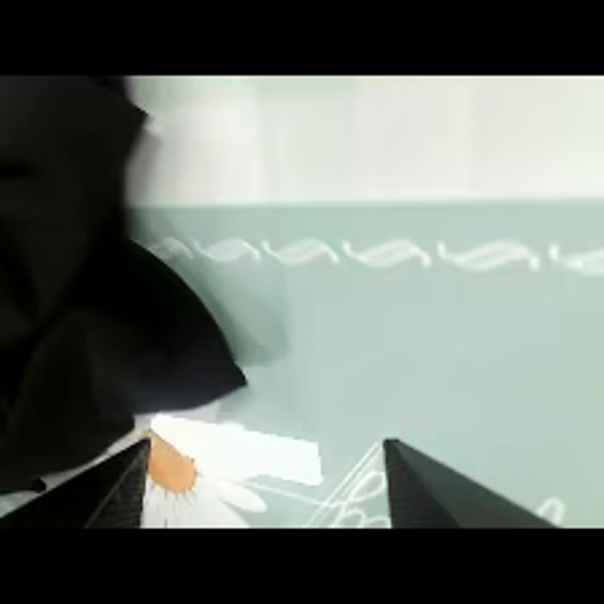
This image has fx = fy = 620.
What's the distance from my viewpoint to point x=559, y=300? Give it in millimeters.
204 mm.
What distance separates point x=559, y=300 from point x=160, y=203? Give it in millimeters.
171 mm.
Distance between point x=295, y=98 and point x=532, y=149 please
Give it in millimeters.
86 mm.
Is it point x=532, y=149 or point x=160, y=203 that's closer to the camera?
Point x=532, y=149.
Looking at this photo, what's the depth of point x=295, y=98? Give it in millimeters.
230 mm.
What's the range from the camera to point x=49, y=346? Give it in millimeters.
293 mm.
